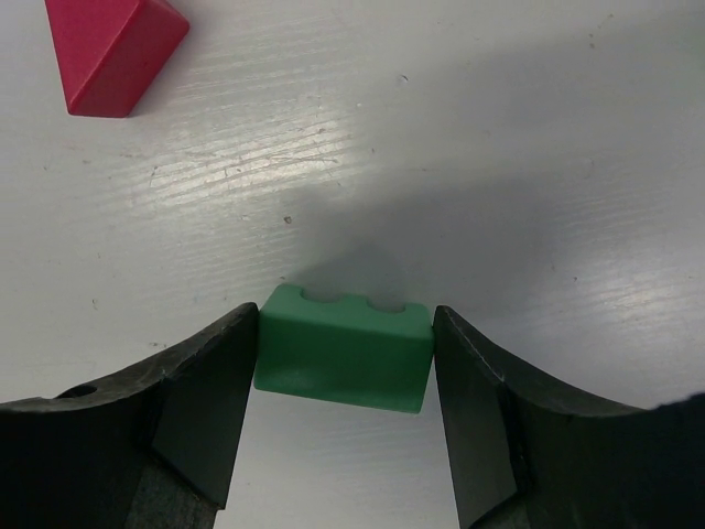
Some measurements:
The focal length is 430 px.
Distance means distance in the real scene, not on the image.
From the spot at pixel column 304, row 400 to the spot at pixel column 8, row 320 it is thirteen centimetres.
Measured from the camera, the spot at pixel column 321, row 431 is eighteen centimetres away.
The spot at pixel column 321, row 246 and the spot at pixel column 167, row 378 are nine centimetres apart.
